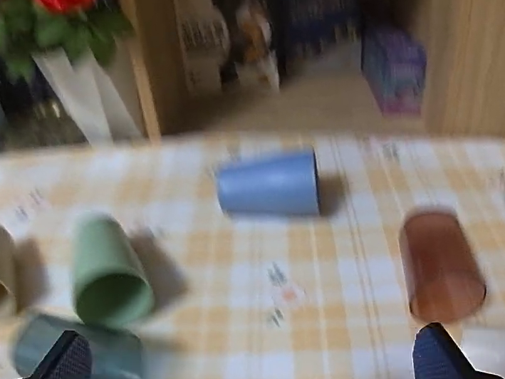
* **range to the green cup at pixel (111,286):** 41.4 cm.
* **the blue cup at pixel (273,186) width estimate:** 6.1 cm.
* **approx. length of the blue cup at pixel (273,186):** 10.6 cm.
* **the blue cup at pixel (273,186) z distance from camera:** 44.6 cm.
